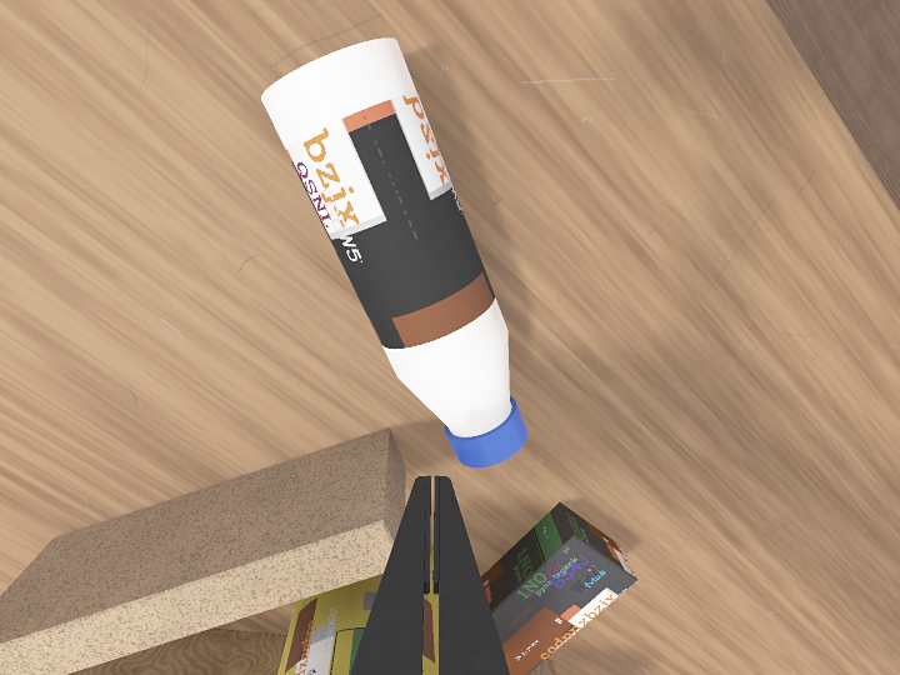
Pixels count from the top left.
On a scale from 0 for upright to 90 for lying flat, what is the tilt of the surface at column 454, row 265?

55 deg

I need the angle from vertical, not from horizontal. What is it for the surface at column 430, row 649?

0 deg

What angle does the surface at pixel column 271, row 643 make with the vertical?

0 deg

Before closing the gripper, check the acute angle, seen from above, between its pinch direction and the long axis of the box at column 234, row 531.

19 deg

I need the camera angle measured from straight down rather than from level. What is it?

21 deg

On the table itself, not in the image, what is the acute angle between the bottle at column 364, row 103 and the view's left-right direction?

68 deg

